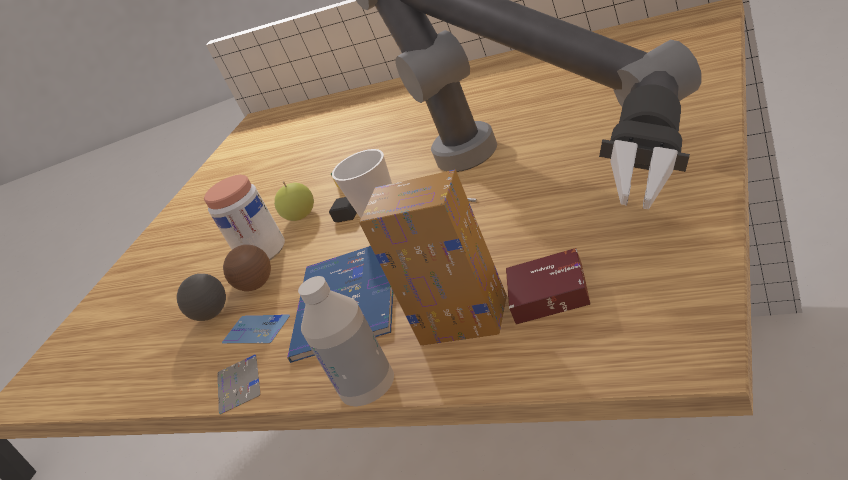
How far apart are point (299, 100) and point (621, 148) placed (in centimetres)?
101.1

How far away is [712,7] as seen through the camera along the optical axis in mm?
1399

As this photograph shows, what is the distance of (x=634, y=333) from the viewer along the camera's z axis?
2.739 feet

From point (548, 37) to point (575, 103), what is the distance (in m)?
0.23

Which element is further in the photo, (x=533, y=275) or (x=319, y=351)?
(x=533, y=275)

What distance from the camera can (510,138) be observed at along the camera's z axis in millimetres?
1282

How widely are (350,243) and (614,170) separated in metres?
0.43

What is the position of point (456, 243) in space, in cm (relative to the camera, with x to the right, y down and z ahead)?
(3.3, 0.4, 84.7)

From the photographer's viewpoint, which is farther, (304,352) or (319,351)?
(304,352)

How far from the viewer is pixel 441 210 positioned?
2.711 ft

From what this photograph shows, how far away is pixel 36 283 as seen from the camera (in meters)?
3.41

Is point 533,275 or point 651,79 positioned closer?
point 533,275

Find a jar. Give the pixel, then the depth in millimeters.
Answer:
(243, 215), 1198 millimeters

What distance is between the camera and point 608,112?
48.56 inches

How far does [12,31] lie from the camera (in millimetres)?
4292

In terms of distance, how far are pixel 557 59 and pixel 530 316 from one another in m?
0.38

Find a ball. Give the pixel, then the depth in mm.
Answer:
[246, 267], 1149 mm

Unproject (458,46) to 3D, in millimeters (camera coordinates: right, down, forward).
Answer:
(49, -275, 1181)

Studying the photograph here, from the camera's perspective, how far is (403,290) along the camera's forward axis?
900 mm
